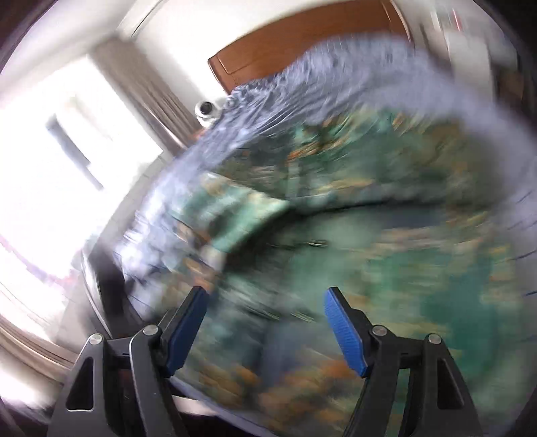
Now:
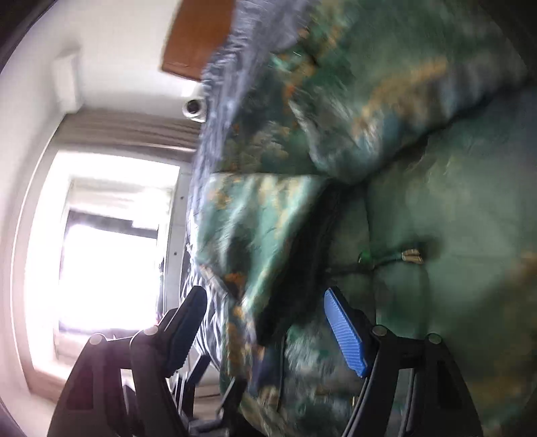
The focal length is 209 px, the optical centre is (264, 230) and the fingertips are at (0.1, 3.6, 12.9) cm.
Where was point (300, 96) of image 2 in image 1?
[298, 163]
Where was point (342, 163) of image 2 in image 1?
[303, 202]
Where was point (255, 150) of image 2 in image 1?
[251, 175]
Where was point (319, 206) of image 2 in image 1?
[283, 214]
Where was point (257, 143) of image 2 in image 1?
[254, 173]
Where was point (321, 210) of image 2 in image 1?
[283, 216]
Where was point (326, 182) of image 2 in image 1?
[291, 206]
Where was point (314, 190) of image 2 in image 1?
[285, 207]
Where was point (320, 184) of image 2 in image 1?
[289, 206]
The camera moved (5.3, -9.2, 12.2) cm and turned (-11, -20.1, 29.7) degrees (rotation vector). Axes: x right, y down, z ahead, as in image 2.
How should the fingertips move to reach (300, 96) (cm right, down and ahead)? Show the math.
Same point in image 1: (298, 163)
Lens distortion: too large to triangulate
Depth by eye ≈ 18.9 cm
Right of the camera ≈ 3.9 cm
Down from the camera ≈ -14.5 cm
Offset = (right, down, depth) − fingertips = (3.9, -14.5, 18.9) − (0.1, 3.6, 12.9) = (3.8, -18.1, 6.0) cm
Would closing now pinch that exact spot? no
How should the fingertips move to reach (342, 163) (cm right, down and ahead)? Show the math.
Same point in image 1: (303, 202)
Lens distortion: too large to triangulate
Depth by eye ≈ 13.0 cm
Right of the camera ≈ 5.3 cm
Down from the camera ≈ -4.6 cm
Offset = (right, down, depth) − fingertips = (5.3, -4.6, 13.0) − (0.1, 3.6, 12.9) = (5.2, -8.2, 0.1) cm
Would closing now pinch that exact spot? no
